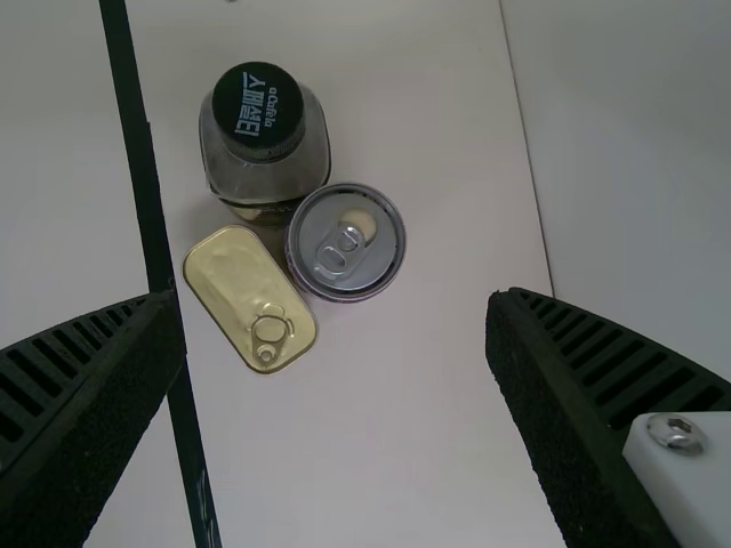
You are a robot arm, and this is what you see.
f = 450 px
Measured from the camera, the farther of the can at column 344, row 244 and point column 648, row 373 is the can at column 344, row 244.
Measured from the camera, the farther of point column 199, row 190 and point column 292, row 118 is point column 199, row 190.
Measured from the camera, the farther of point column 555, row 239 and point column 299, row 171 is point column 555, row 239.
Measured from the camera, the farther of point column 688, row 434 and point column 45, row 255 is point column 45, row 255.
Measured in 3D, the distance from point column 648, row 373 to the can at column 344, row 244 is 0.145 metres.
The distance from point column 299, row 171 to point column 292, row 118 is 0.034 metres.
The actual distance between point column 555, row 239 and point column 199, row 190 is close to 0.290 metres.
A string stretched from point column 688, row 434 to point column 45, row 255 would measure 0.384 metres.
